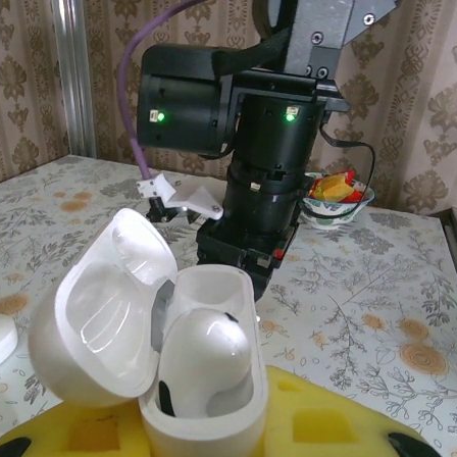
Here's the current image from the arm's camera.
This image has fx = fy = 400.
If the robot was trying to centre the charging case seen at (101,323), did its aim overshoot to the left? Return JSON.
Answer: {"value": "no"}
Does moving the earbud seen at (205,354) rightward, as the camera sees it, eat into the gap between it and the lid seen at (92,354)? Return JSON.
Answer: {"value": "no"}
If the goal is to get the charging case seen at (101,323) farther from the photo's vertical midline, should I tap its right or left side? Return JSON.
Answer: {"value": "right"}
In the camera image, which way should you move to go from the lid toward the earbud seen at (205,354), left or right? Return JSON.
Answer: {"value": "right"}
